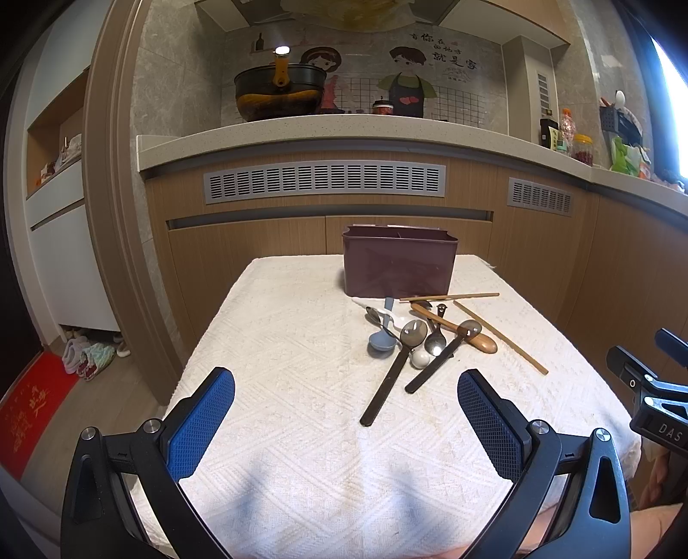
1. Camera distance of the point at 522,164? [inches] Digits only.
21
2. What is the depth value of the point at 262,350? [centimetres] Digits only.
32
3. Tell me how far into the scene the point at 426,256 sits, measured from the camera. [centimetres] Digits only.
40
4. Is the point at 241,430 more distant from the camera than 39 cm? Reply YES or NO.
NO
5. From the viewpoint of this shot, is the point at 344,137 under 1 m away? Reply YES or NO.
YES
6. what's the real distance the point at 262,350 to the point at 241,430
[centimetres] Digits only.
12
